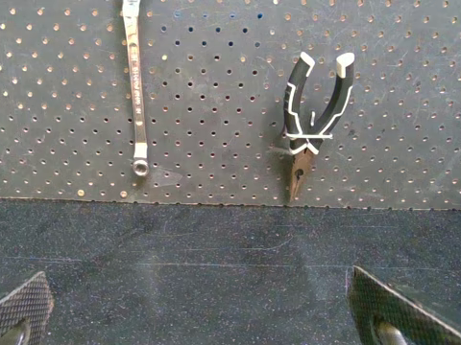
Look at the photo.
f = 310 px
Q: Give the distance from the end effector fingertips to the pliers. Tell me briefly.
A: Estimated at 0.253 m.
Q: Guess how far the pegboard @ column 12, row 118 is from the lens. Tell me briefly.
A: Roughly 0.339 m.
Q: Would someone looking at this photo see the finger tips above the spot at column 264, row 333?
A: Yes.
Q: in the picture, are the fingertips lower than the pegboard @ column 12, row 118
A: Yes.
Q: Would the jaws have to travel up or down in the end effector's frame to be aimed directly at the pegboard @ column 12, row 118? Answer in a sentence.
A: Shift down.
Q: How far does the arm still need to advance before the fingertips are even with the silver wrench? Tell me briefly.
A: 0.243 m or so.
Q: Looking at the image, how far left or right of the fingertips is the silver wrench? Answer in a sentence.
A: My estimate is 0.071 m left.
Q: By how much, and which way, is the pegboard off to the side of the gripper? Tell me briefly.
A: Should be 0.214 m left.
